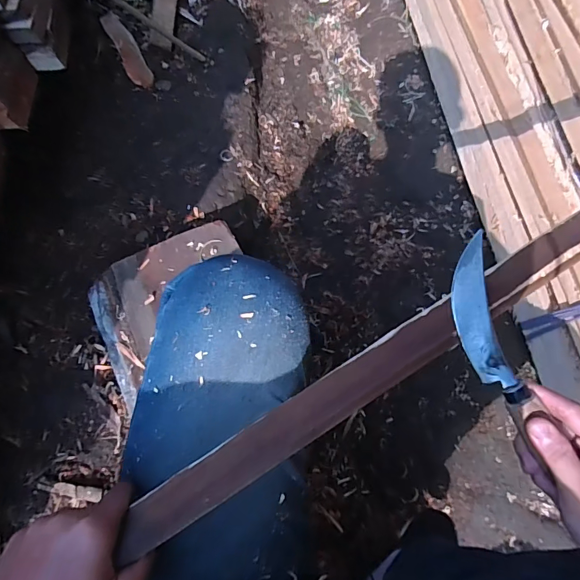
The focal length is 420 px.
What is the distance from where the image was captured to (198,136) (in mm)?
1025

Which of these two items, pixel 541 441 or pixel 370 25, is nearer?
pixel 541 441

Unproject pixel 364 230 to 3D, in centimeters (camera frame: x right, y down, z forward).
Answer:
(18.3, -14.7, 102.4)

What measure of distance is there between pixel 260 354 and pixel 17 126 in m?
0.706

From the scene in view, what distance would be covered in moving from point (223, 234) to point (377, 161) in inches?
18.28

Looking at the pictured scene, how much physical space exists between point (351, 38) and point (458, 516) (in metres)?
1.183

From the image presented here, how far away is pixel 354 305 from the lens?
3.128ft

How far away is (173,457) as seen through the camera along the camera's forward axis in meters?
0.301

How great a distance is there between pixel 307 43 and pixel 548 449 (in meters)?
1.206

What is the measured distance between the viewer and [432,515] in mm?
784

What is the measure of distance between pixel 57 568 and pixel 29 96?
78.6cm

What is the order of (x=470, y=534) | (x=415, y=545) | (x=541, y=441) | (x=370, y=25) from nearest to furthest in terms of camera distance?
(x=541, y=441), (x=415, y=545), (x=470, y=534), (x=370, y=25)

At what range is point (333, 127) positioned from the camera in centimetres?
110.3

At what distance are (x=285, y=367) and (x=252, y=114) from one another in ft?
2.943

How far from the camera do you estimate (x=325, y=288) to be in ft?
3.302

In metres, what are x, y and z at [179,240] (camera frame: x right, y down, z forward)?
(-0.219, -0.099, 0.823)

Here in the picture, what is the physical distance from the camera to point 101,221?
92.0cm

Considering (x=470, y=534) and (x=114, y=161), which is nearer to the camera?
(x=470, y=534)

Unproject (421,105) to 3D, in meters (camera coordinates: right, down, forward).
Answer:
(0.315, -0.444, 0.996)

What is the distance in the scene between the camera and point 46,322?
32.77 inches

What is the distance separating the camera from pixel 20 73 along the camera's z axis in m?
0.725

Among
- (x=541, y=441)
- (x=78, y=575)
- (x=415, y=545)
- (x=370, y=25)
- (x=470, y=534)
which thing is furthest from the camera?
(x=370, y=25)
